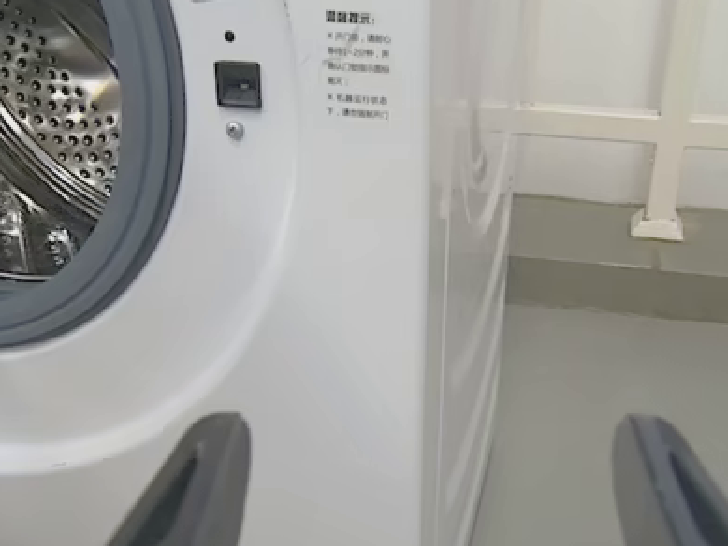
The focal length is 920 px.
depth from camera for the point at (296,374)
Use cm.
From the viewpoint of this photo, the point at (296,374) is 45.9 cm away.
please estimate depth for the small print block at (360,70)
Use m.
From where the picture was taken, the small print block at (360,70) is about 0.389 m away.
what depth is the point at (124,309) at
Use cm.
The point at (124,309) sits 49.3 cm from the camera.
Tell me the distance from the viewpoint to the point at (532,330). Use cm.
Looking through the camera, the point at (532,330) is about 111.2 cm away.
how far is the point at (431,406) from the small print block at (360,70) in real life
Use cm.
The Euclidean distance from the small print block at (360,70) to the point at (431,406) measures 17.8 cm.
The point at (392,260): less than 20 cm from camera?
No
